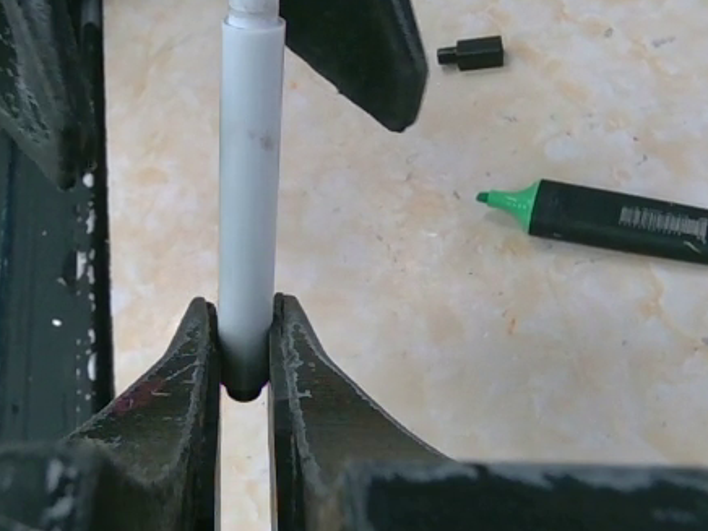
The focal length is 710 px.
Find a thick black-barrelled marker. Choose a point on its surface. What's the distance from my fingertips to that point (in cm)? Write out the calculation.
Where the fingertips would meet: at (252, 315), depth ≈ 14.9 cm
Thick black-barrelled marker: at (637, 224), depth ≈ 29.0 cm
Ahead = object depth - fingertip depth = 29.0 - 14.9 = 14.1 cm
Right of the fingertips ≈ 15.6 cm
Down from the fingertips ≈ -1.8 cm
Distance = sqrt(ahead^2 + right^2 + down^2) = sqrt(14.1^2 + 15.6^2 + (-1.8)^2) = 21.1 cm
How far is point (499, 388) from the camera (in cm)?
29.2
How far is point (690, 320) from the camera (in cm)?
27.8
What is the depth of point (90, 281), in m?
0.398
